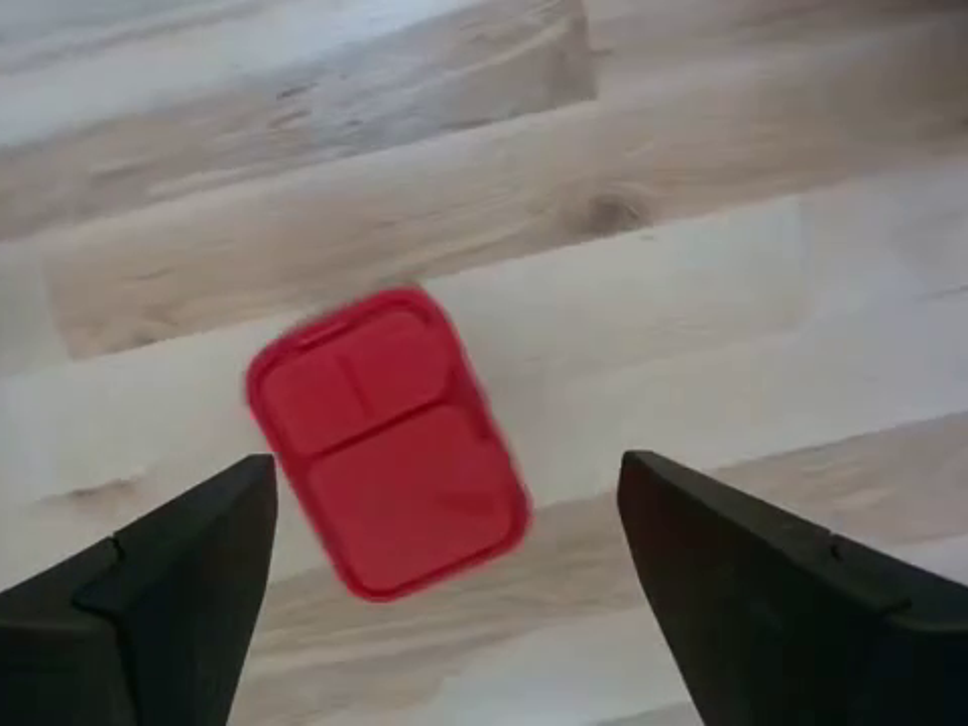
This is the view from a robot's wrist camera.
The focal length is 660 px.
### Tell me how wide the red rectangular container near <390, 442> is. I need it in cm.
5 cm.

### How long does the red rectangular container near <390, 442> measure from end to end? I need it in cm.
7 cm.

